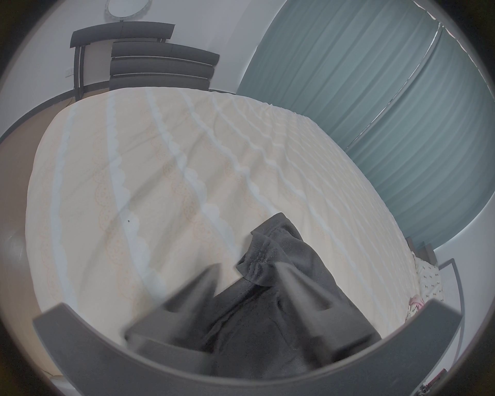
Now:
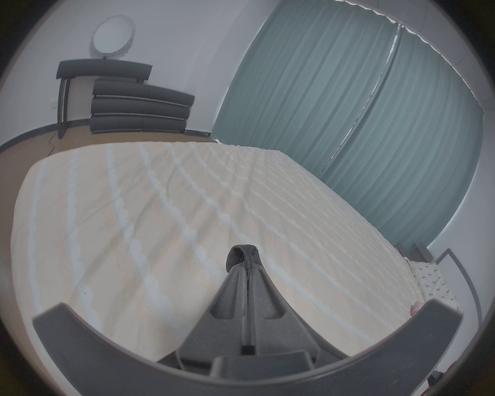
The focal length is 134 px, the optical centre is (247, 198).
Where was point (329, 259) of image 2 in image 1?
[356, 222]
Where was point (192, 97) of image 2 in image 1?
[217, 56]
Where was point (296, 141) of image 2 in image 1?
[326, 112]
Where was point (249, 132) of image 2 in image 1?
[276, 96]
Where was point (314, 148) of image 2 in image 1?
[343, 122]
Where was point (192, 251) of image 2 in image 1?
[247, 185]
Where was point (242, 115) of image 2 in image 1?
[269, 78]
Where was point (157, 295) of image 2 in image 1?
[216, 221]
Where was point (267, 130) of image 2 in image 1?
[296, 96]
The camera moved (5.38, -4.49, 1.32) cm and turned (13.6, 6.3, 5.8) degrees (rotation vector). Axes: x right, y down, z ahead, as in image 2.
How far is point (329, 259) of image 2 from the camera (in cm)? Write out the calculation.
Same point in image 1: (356, 222)
Lens distortion: too large to triangulate
Estimated depth ≈ 27.6 cm
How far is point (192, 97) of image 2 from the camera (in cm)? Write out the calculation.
Same point in image 1: (217, 56)
Lens distortion: too large to triangulate
Estimated depth ≈ 137.9 cm
